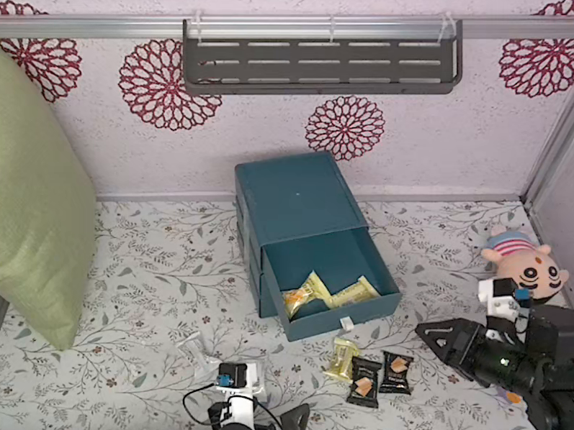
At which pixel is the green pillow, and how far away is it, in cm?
(28, 230), 86.5 cm
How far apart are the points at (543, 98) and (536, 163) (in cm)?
16.6
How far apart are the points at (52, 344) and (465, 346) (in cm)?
71.4
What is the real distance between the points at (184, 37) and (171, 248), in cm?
43.2
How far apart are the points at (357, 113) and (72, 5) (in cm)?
58.6
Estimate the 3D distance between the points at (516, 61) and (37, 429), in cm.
110.7
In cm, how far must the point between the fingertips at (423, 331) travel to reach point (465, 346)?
11.0
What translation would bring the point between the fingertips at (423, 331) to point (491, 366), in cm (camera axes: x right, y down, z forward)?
5.2, 2.8, -11.5
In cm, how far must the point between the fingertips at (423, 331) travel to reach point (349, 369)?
19.1
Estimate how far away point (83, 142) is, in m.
1.168
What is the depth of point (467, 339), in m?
0.697
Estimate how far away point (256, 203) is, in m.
0.923
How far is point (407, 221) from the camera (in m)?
1.209
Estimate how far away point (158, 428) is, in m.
0.900
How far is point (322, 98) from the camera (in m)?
1.103
